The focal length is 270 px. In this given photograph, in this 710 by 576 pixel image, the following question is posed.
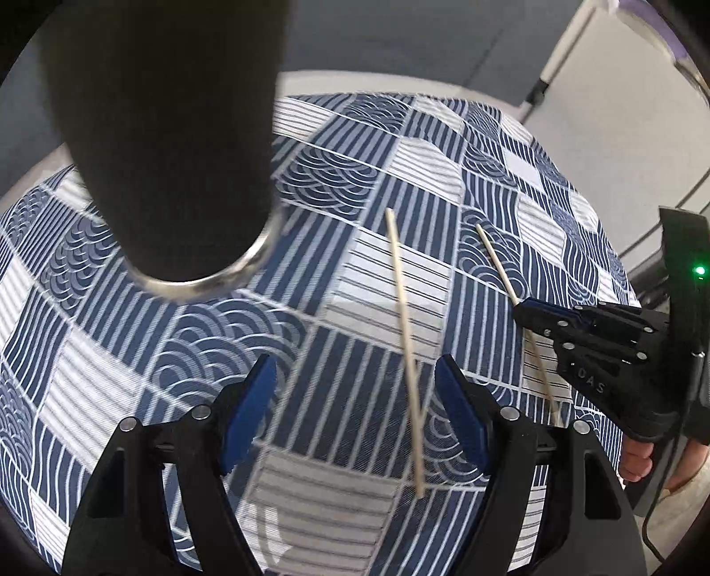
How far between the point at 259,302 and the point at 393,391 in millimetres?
89

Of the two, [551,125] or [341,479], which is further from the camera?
[551,125]

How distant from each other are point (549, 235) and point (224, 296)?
32.4 centimetres

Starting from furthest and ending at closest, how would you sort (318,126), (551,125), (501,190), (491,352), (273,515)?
(551,125) > (501,190) > (318,126) > (491,352) > (273,515)

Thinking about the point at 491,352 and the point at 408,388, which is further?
the point at 491,352

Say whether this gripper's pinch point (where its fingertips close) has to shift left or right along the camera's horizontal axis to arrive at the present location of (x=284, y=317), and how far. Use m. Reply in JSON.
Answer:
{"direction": "left", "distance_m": 0.038}

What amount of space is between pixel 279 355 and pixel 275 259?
0.191ft

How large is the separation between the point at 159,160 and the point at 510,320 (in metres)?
0.231

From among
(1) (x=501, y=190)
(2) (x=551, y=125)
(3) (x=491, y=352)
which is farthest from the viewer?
(2) (x=551, y=125)

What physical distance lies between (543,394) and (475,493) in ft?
0.313

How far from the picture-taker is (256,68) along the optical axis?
64 millimetres

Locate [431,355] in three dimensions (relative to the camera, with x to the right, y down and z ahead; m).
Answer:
(0.047, 0.040, 0.158)

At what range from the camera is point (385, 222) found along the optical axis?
7.71 inches

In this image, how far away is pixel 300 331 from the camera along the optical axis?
14.6cm

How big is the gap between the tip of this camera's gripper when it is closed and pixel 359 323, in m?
0.030

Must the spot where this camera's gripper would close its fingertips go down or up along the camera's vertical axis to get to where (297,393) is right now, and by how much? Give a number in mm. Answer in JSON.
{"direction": "down", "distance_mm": 19}

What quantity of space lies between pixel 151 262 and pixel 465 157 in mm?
314

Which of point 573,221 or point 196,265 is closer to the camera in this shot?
point 196,265

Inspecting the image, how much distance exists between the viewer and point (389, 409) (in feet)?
0.453

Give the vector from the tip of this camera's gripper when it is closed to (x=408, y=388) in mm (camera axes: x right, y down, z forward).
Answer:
(31, 22, 15)

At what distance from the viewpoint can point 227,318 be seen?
5.45 inches

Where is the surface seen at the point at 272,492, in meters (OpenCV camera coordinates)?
(-0.041, 0.101, 0.104)

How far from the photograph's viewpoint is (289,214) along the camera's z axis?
179 mm

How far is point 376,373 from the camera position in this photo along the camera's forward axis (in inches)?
5.73

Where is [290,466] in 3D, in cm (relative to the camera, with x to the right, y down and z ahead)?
(-3.1, 8.9, 11.3)

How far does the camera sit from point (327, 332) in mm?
149

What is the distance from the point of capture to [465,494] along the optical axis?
0.121 meters
